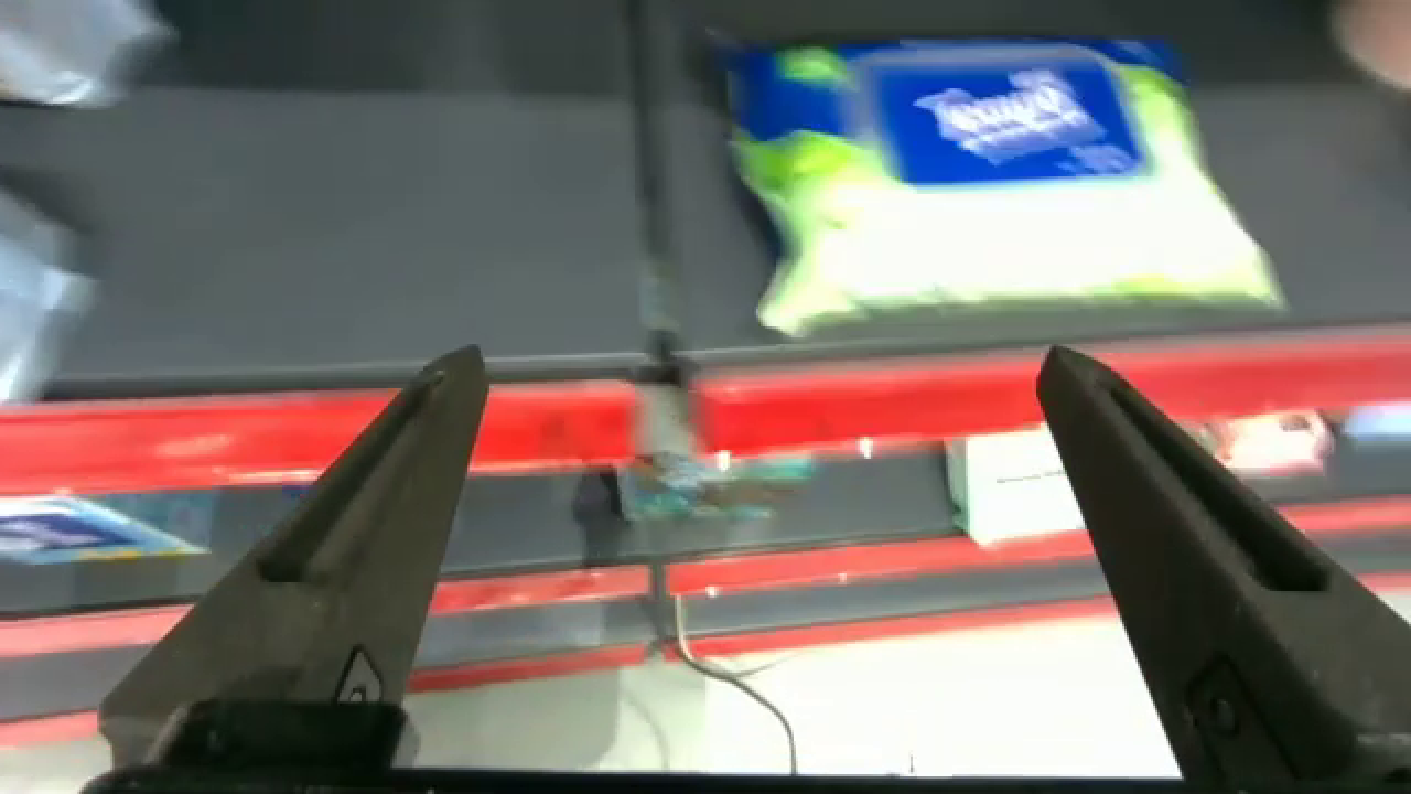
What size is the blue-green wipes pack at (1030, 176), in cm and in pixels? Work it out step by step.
Physical span ≈ 17.4 cm
Edge pixels: (757, 194), (1202, 165)
Span in pixels = sqrt((1202 - 757)^2 + (194 - 165)^2) = 446 px
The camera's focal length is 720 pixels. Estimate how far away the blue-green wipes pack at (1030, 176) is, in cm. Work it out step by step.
Distance = focal length * physical span / span in pixels = 720 * 17.4 / 446 = 28.1 cm
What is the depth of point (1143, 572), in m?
0.09
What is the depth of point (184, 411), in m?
0.25
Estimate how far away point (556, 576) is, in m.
0.63
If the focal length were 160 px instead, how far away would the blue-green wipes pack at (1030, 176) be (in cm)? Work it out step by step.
Distance = focal length * physical span / span in pixels = 160 * 17.4 / 446 = 6.2 cm
